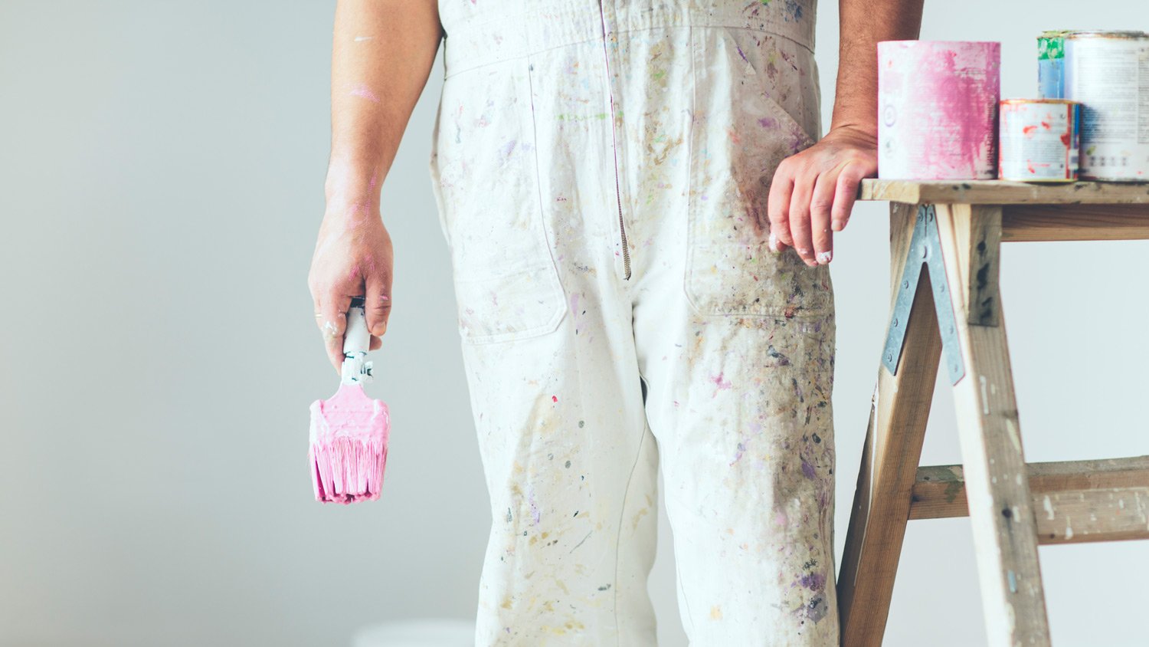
- For this image, determine the depth of the point at [707, 443]. (Unit: feet)
- In this image, the depth of the point at [707, 443] is roughly 5.8 feet.
- For this image, determine the depth of the paint can with red splatter @ [937, 110]. (Unit: feet)
- In this image, the depth of the paint can with red splatter @ [937, 110] is roughly 5.1 feet.
- For this image, determine the depth of the point at [764, 375]. (Unit: feet)
- In this image, the depth of the point at [764, 375] is roughly 5.8 feet.
